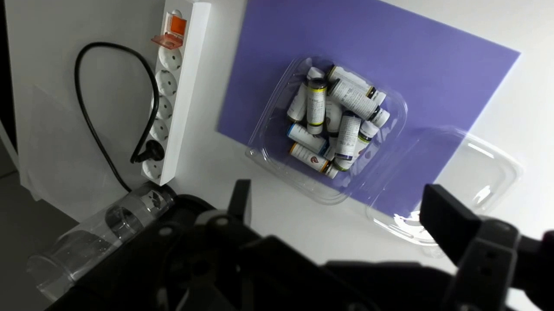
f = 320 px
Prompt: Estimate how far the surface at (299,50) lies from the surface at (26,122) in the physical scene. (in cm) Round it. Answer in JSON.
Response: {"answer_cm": 66}

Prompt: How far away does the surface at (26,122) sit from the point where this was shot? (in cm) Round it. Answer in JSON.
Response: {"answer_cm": 71}

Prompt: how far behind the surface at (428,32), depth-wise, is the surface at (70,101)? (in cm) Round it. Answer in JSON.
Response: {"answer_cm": 26}

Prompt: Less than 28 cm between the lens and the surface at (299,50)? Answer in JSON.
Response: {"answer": false}

